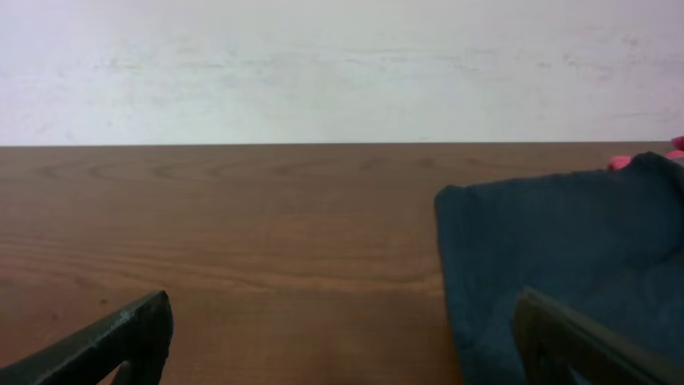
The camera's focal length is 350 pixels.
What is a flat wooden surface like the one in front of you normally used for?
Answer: It is normally used for putting things on or working at.
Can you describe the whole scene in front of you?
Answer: I see a brown wooden surface with a dark blue cloth lying on its right side, and a bit of something pinkish-red at the right edge by the cloth. Behind the surface is a plain, whitish background. My two dark gripper fingers show at the bottom left and bottom right.
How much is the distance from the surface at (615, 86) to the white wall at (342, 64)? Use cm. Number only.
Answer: 42.9
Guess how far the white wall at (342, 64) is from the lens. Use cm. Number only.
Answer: 54.8
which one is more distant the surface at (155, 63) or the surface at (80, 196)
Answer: surface at (155, 63)
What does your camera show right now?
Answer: It shows a mostly bare brown wooden surface with a dark blue cloth on the right, seen between my two black gripper fingers.
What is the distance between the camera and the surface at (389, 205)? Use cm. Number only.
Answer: 43.4
